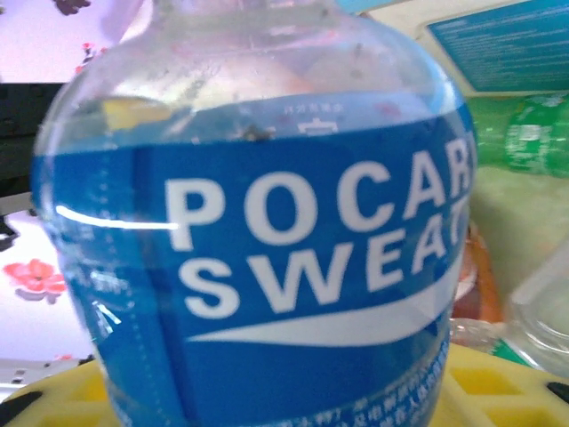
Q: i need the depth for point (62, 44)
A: 59.5 cm
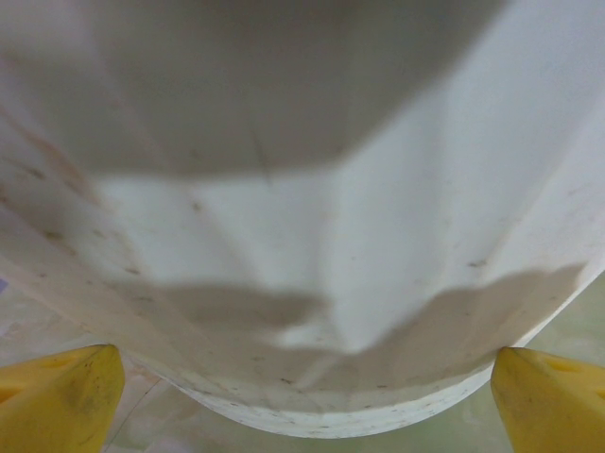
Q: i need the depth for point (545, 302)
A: 7.8 cm
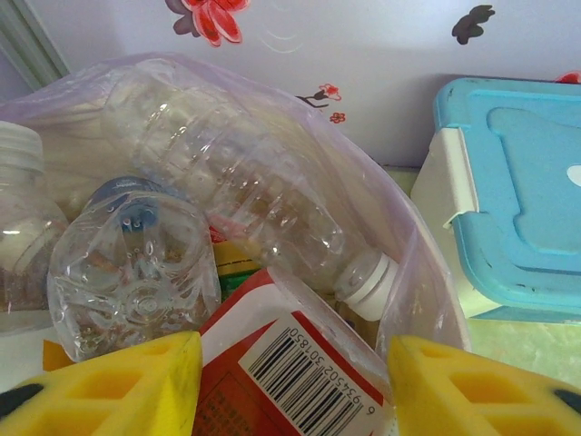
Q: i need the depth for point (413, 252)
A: 15.3 cm
